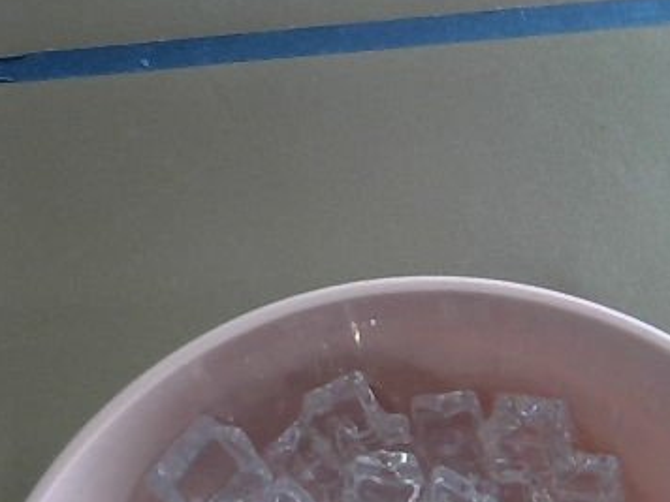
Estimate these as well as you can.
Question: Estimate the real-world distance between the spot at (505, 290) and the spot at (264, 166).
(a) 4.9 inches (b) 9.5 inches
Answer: (a) 4.9 inches

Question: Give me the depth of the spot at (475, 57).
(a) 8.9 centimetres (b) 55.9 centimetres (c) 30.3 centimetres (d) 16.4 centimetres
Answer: (c) 30.3 centimetres

